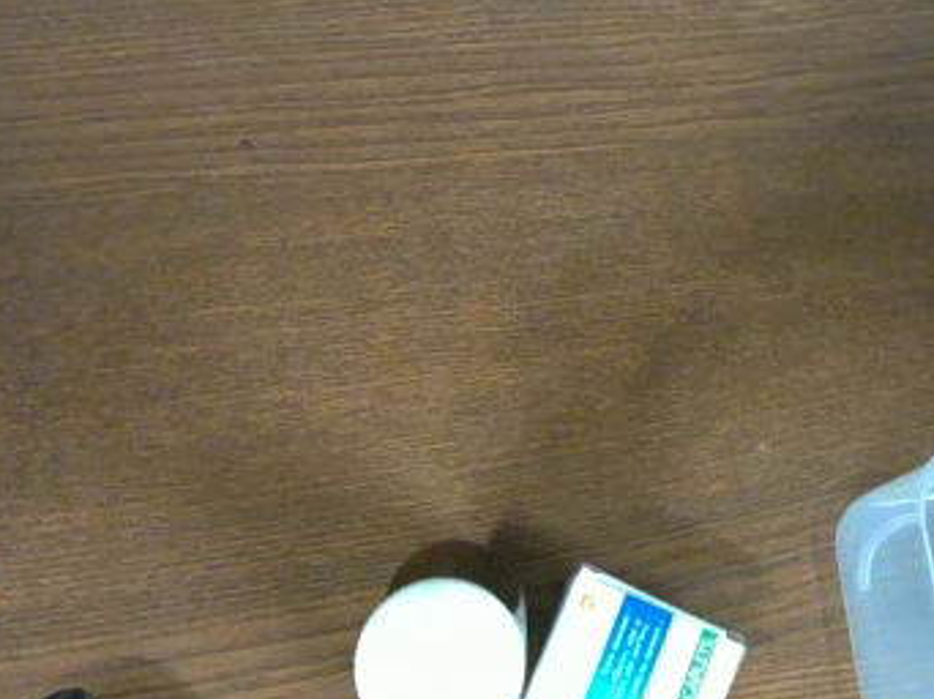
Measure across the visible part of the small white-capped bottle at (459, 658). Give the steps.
True size ≈ 2.9 cm
Endpoints: (356, 658), (525, 658)
Size in pixels = 525 - 356 = 169 px
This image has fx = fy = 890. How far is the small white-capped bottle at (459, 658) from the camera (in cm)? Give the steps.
Depth = focal length · true size / size in pixels = 890 · 2.9 / 169 = 15.3 cm
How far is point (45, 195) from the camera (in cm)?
29.1
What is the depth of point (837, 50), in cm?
32.0
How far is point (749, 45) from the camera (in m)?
0.319
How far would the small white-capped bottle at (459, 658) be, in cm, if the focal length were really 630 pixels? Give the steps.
Depth = focal length · true size / size in pixels = 630 · 2.9 / 169 = 10.8 cm
